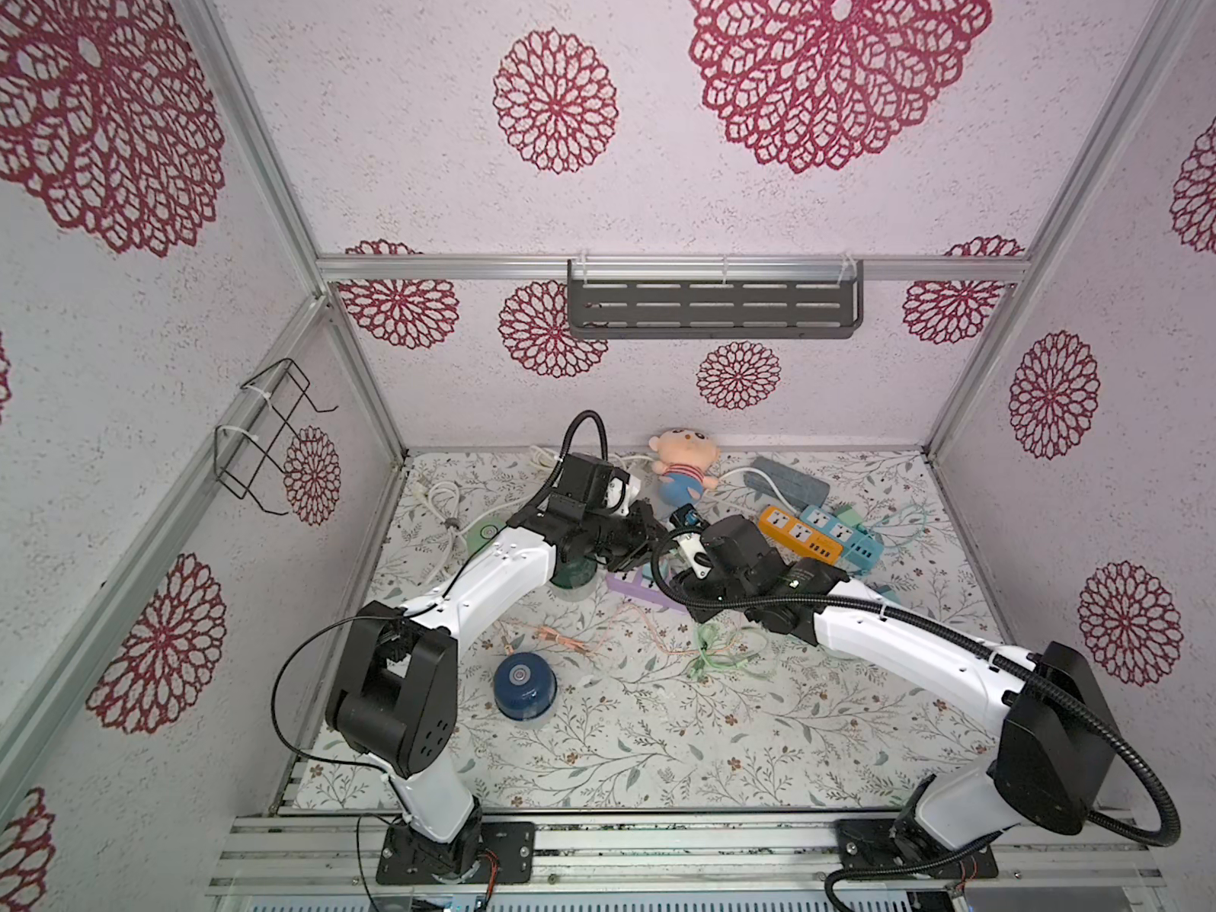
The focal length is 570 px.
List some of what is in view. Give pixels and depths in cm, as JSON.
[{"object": "teal power strip", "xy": [862, 548], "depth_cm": 104.2}]
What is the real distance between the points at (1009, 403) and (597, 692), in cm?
90.4
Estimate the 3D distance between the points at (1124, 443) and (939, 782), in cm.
54.9
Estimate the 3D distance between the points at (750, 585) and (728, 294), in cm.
55.1
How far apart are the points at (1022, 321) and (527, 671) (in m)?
1.025
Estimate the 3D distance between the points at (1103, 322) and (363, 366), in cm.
123.4
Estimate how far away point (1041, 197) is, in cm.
87.8
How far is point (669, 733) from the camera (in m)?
0.860
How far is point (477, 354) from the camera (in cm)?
109.6
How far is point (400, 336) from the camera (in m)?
1.062
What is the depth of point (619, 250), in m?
0.941
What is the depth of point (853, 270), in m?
0.934
